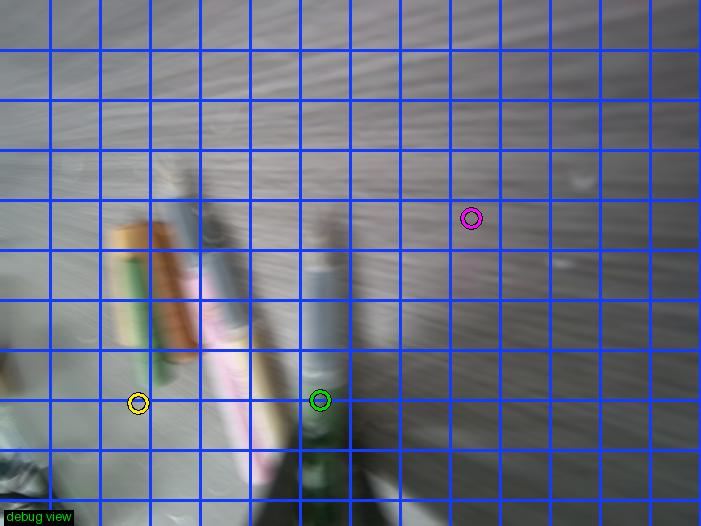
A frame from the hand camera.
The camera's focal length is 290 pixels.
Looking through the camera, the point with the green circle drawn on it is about 8.0cm away.
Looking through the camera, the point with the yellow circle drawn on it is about 17.2cm away.
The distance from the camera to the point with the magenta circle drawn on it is 6.8cm.
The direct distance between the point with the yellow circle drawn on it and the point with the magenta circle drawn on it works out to 21.1cm.
